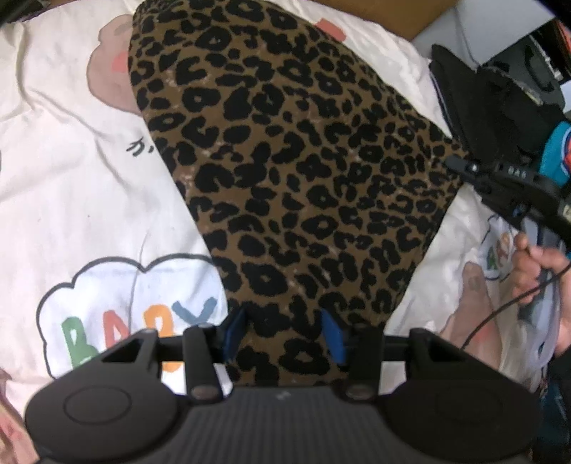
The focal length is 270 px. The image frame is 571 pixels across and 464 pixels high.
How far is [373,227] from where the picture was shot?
223 mm

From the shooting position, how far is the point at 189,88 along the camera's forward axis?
0.182 m

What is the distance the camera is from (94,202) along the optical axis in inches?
6.87

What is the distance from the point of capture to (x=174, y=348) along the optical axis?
9.2 cm

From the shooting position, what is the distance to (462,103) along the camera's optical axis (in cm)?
32.6

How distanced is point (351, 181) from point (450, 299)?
18.7cm

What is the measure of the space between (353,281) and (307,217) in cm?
6.2

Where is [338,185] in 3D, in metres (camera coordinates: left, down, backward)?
(-0.049, -0.060, -0.222)

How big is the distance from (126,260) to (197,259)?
5.6cm

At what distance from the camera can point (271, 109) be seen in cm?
20.0

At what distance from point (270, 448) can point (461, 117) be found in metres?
0.490

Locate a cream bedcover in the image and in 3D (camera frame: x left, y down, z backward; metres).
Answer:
[71, 178], at (0.181, -0.066, -0.169)

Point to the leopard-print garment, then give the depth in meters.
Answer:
(285, 171), 0.207 meters

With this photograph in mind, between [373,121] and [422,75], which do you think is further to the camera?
[422,75]

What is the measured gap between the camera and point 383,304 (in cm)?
21.1

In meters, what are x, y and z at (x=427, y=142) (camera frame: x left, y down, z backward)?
(-0.172, -0.134, -0.261)

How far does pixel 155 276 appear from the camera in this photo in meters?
0.177

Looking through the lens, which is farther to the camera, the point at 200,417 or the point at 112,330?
the point at 112,330

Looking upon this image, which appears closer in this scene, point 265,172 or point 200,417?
point 200,417
